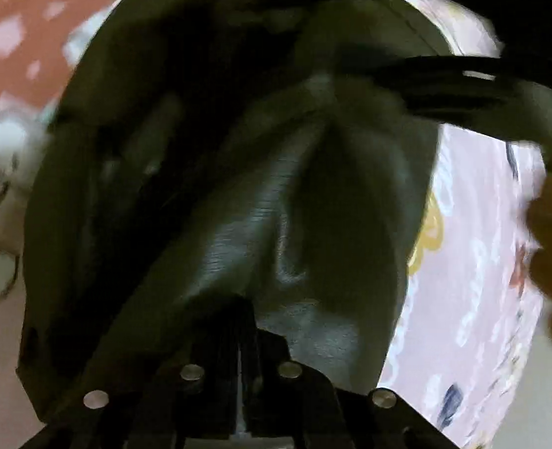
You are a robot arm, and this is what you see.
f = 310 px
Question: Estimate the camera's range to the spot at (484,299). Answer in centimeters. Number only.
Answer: 40.7

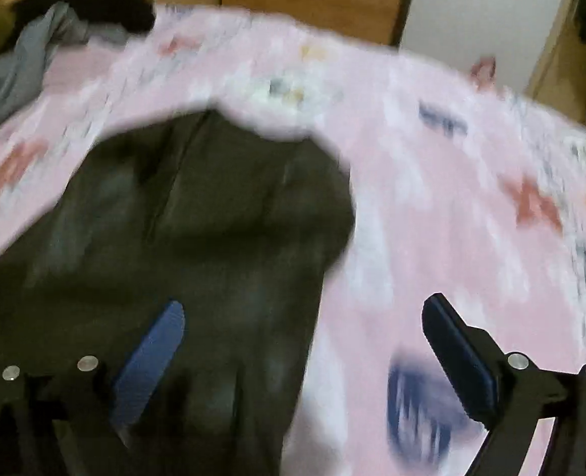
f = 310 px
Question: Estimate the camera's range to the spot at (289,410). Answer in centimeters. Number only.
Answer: 21.7

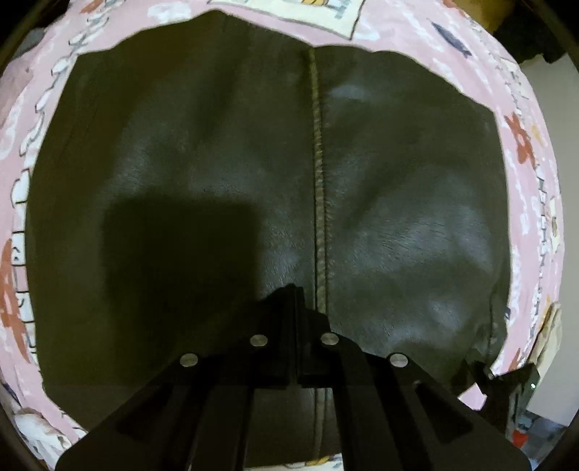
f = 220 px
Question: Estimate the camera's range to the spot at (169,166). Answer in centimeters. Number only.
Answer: 11.2

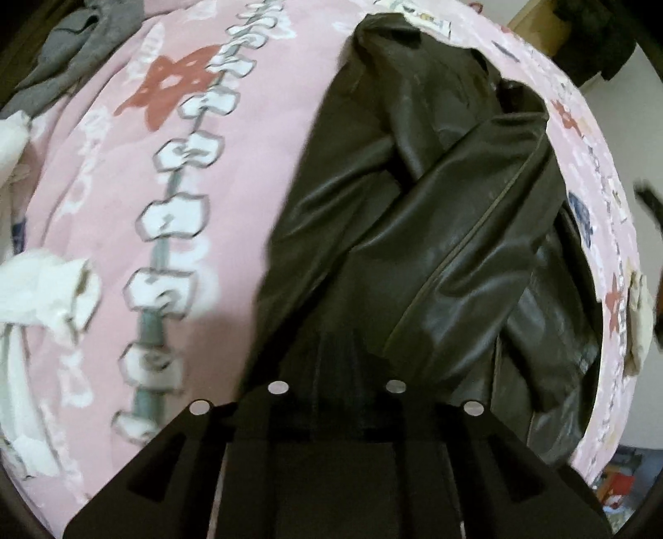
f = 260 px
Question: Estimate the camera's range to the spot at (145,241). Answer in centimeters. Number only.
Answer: 17.0

